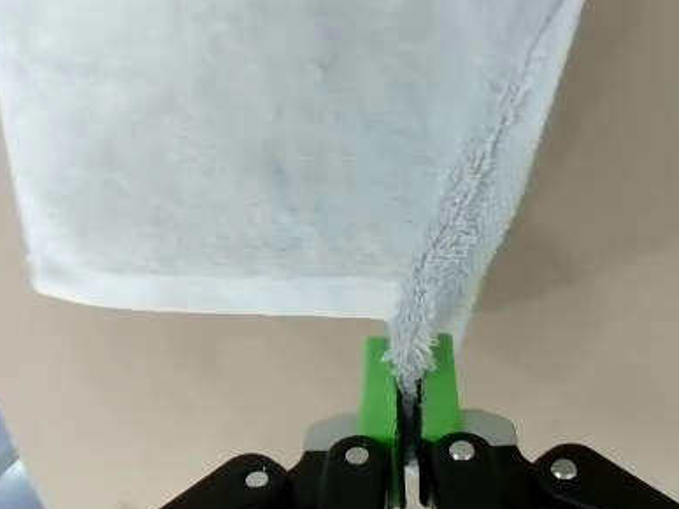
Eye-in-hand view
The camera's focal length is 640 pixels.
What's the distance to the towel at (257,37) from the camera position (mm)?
Around 241 millimetres.
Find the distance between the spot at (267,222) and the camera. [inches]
I'd say 10.7 inches.
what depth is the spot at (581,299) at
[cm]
The spot at (581,299) sits about 24.1 centimetres away.
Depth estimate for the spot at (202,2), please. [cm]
24.2 centimetres or so.
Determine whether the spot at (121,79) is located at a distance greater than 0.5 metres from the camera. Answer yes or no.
No.
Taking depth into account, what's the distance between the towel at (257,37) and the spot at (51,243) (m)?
Somewhere around 0.165 metres.
